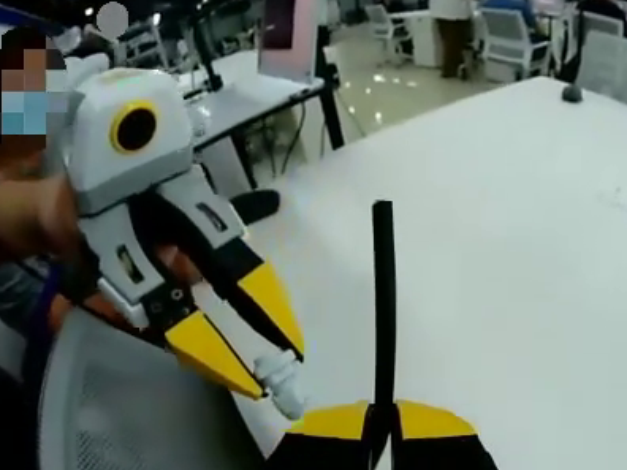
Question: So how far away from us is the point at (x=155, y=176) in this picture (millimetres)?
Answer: Approximately 177 mm.

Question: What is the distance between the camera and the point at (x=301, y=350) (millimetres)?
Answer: Approximately 150 mm.

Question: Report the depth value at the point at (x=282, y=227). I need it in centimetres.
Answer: Approximately 51.0 cm.

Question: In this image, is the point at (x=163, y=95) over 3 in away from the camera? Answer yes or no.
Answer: Yes.

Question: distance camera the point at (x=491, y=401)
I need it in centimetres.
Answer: Approximately 23.6 cm.

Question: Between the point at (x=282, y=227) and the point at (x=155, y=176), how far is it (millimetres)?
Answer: Approximately 337 mm.

